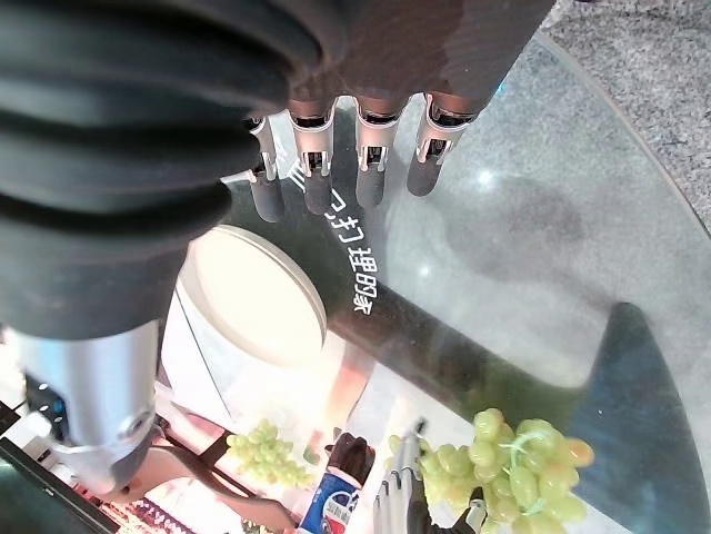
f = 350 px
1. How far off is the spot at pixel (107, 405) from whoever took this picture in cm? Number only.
6.6
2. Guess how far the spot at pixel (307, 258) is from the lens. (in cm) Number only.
34.3
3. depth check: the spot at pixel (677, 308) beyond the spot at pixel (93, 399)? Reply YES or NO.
YES
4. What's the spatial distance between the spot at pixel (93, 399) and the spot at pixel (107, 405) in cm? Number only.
0.3
